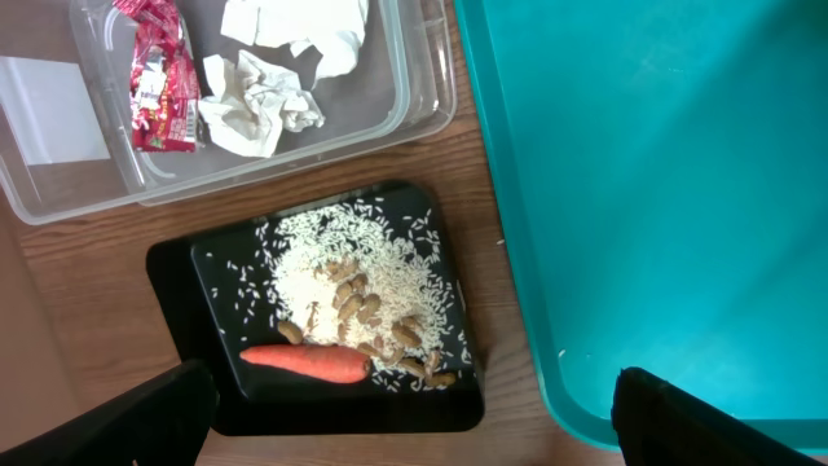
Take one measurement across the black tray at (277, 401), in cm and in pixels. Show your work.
Real size ≈ 19.4 cm
Edge pixels: (285, 210), (345, 432)
Size in pixels = √((345 − 285)² + (432 − 210)²) = 230 px
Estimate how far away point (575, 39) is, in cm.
25.2
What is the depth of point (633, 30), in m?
0.242
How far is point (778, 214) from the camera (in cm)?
24.0
